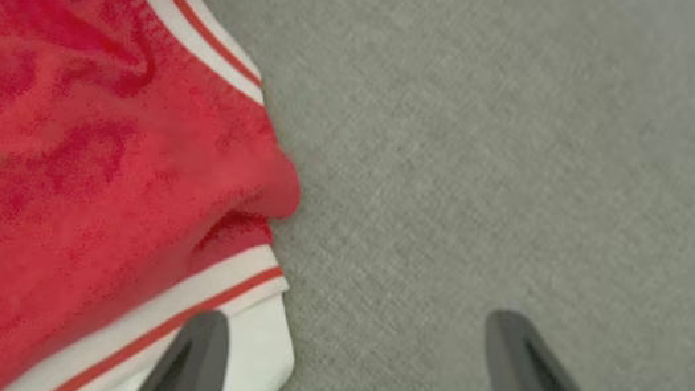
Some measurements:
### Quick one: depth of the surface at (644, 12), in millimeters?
I'd estimate 304 mm.

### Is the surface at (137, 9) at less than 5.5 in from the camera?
No.

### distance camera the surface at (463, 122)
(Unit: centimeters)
Estimated at 25.2 cm.

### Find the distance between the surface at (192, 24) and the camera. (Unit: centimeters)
It's roughly 21.7 cm from the lens.

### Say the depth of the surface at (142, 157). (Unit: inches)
Approximately 7.3 in.

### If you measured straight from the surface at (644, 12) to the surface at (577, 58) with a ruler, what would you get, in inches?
Roughly 2.0 in.

